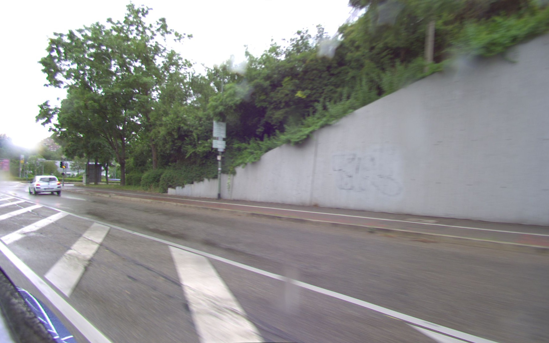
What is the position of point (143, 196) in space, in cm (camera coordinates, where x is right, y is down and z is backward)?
(-877, 175, -1976)

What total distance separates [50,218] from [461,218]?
13386 mm

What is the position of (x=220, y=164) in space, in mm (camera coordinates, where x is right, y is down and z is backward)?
(-2661, -326, -15084)

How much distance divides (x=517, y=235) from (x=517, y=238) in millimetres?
81

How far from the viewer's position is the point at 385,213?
935 cm

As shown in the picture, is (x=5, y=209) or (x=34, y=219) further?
(x=5, y=209)

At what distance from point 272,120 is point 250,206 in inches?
170

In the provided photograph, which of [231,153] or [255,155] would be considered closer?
[255,155]

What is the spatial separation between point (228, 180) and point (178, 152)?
5.03 meters

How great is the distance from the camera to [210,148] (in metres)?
15.6

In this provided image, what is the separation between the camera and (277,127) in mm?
14254

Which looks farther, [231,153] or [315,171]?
[231,153]

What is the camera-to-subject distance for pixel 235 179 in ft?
48.4

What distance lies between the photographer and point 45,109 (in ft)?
79.2

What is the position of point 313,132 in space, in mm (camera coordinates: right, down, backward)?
(1747, -1501, -11472)

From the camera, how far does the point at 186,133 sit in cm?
1637

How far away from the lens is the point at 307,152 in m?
11.8

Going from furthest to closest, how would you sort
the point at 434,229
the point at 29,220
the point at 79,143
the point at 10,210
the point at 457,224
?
1. the point at 79,143
2. the point at 10,210
3. the point at 29,220
4. the point at 434,229
5. the point at 457,224

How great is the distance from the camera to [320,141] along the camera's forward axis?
11.4 m

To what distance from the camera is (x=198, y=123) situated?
16.3m

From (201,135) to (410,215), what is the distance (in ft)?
37.4

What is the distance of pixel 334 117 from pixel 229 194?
665 centimetres

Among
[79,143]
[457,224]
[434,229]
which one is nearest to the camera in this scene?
[457,224]
